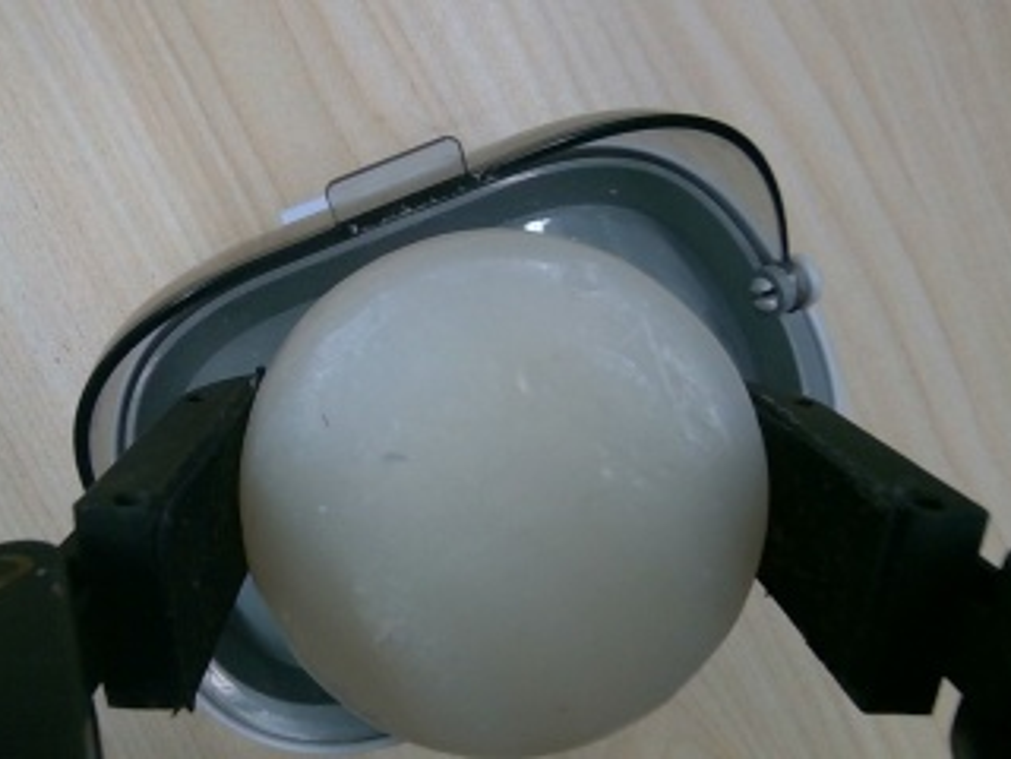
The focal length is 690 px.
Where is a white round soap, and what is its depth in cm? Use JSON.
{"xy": [503, 466], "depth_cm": 7.5}
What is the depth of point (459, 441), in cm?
7.5
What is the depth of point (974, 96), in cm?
17.4
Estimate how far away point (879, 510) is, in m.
0.067
